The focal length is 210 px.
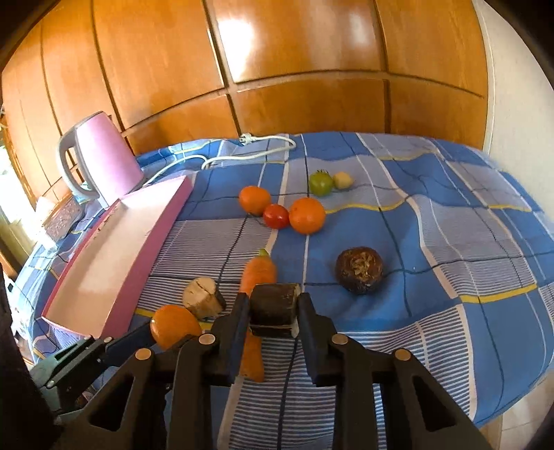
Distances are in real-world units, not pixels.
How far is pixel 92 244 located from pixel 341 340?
0.407 metres

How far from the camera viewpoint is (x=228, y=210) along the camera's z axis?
0.293 metres

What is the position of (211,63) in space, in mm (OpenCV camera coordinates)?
(-150, -438, 369)

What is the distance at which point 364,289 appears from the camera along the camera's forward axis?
0.498 feet

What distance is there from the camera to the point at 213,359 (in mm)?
69

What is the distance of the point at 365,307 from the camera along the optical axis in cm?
14.9

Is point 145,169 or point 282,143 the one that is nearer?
point 282,143

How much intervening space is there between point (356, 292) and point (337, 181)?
0.173 m

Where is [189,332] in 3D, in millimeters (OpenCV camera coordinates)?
(-55, 60, 125)

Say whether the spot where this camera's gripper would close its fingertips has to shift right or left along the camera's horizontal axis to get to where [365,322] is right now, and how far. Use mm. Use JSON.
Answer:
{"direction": "right", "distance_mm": 68}

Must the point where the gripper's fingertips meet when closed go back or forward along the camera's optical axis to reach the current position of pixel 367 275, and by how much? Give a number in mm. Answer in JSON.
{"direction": "forward", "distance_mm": 22}

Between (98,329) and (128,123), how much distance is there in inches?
24.30

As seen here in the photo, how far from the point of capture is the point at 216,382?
0.206 ft

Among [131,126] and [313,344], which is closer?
[313,344]

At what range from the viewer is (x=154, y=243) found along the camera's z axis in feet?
0.771

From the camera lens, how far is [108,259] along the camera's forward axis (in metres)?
0.260

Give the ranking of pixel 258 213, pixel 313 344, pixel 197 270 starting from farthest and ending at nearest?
pixel 258 213
pixel 197 270
pixel 313 344

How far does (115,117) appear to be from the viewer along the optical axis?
45.6 centimetres

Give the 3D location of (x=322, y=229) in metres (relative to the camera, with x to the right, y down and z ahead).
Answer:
(0.054, -0.014, 0.228)

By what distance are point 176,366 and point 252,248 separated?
168 mm

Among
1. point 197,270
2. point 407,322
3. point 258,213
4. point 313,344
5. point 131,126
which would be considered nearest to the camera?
point 313,344

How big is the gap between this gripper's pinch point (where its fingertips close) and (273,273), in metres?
0.042

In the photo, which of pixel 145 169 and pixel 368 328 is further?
pixel 145 169

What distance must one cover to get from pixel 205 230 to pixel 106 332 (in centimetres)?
17.5

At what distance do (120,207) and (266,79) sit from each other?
442 millimetres

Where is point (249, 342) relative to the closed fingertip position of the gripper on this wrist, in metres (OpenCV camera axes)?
(-0.017, 0.031, 0.002)

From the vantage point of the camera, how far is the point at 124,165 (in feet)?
1.292
